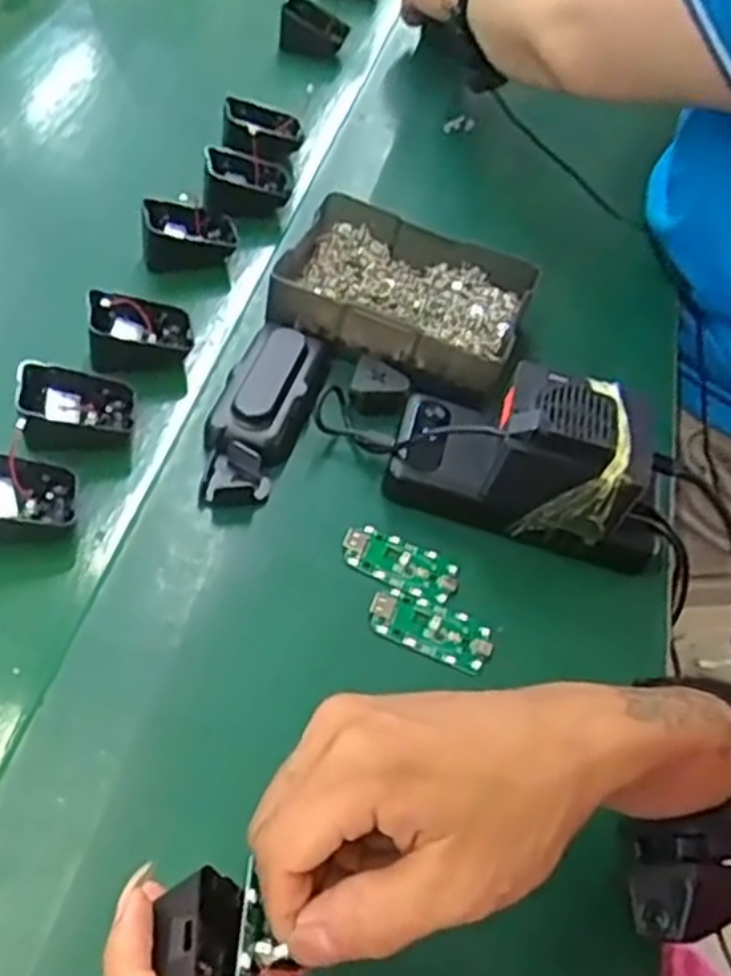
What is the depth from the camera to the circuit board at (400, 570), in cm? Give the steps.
Opposite edges: (342, 542), (457, 589)
Actual size across the line of sight ≈ 6.9 cm
Apparent size = √((457 - 342)² + (589 - 542)²) = 124 px
Focal length ≈ 860 px
Depth = focal length · actual size / apparent size = 860 · 6.9 / 124 = 47.9 cm
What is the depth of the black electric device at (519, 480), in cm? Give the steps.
Opposite edges: (388, 457), (656, 540)
Actual size across the line of sight ≈ 15.7 cm
Apparent size = √((656 - 388)² + (540 - 457)²) = 281 px
Depth = focal length · actual size / apparent size = 860 · 15.7 / 281 = 48.0 cm
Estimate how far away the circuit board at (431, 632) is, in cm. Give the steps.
Opposite edges: (370, 605), (492, 654)
Actual size across the line of sight ≈ 7.0 cm
Apparent size = √((492 - 370)² + (654 - 605)²) = 131 px
Depth = focal length · actual size / apparent size = 860 · 7.0 / 131 = 46.0 cm
